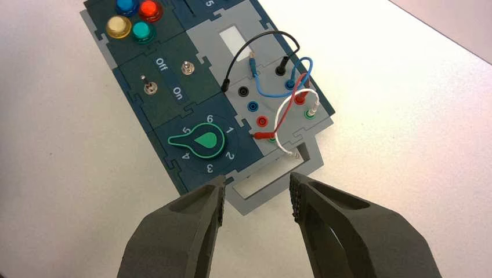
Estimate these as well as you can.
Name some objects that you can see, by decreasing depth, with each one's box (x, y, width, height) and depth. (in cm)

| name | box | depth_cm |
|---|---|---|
| red cable | [254, 73, 52, 66] | 28.5 |
| gray control panel board | [81, 0, 253, 214] | 28.4 |

